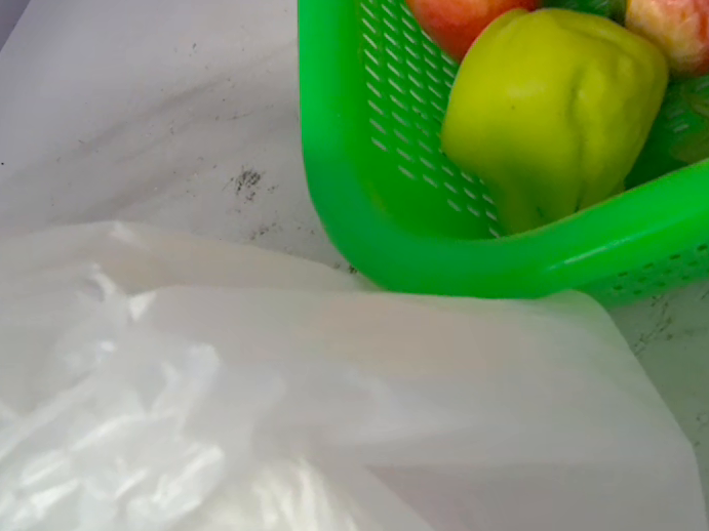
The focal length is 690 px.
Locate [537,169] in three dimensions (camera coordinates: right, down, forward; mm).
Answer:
(57, -28, 211)

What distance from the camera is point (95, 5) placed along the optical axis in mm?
587

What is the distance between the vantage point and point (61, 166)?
50.4 centimetres

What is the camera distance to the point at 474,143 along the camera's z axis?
0.725 feet

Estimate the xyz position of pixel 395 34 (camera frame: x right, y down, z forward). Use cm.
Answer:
(1.6, -7.9, 25.2)

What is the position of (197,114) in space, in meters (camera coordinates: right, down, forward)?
(-0.095, -0.087, 0.434)

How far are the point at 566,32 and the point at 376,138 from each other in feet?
0.21

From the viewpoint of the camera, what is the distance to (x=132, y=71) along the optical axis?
50.3 cm

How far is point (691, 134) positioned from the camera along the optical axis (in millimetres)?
213

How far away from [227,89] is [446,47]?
203 mm

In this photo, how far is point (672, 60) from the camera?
222 mm

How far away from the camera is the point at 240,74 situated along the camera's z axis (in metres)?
0.43

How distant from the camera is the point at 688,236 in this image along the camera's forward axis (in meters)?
0.14

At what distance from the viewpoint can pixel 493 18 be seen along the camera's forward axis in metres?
0.24
